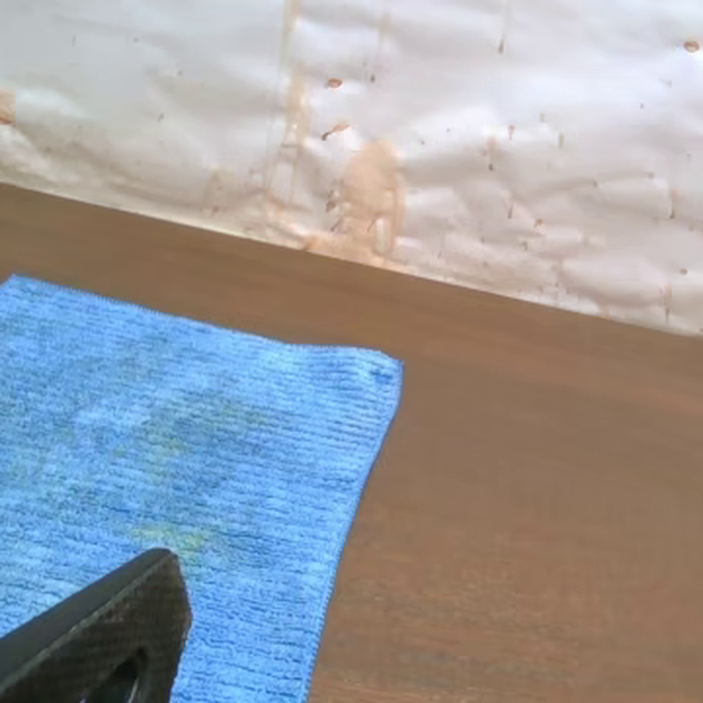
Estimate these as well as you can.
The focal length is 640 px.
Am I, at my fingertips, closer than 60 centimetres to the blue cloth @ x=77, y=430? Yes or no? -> yes
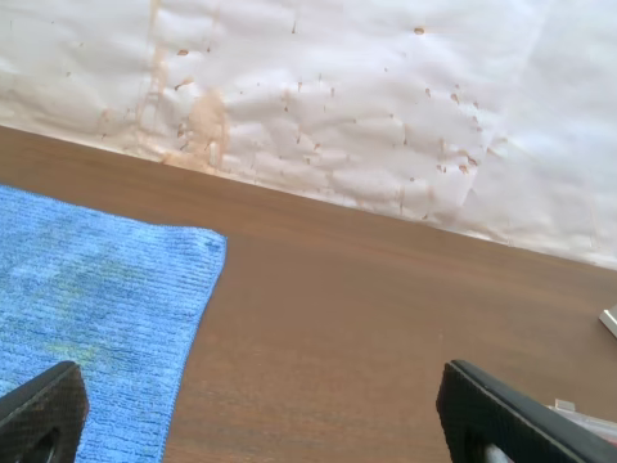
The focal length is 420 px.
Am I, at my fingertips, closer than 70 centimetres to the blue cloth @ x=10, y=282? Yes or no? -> yes
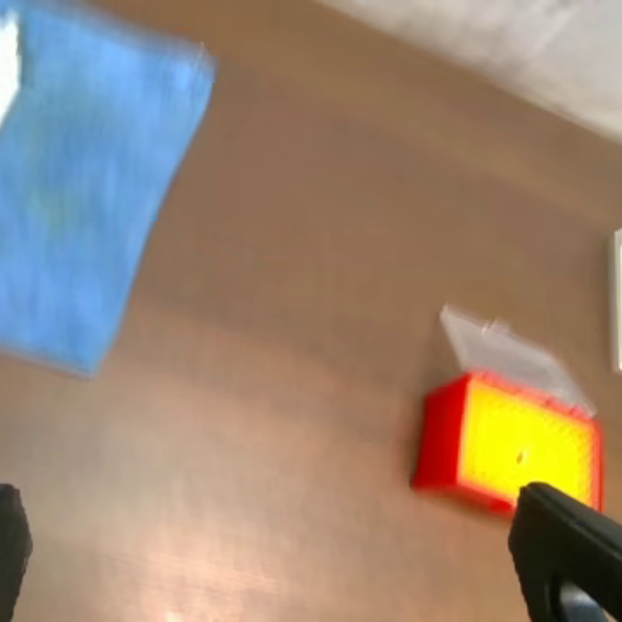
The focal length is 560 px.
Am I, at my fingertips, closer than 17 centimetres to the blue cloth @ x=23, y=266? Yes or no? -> no
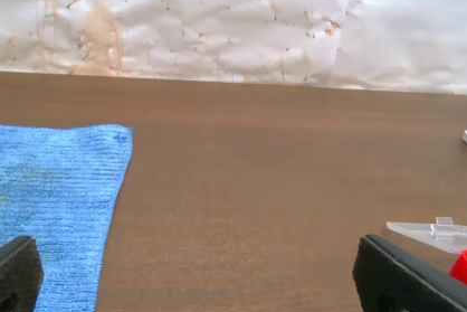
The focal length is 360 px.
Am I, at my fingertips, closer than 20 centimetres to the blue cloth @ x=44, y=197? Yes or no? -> no
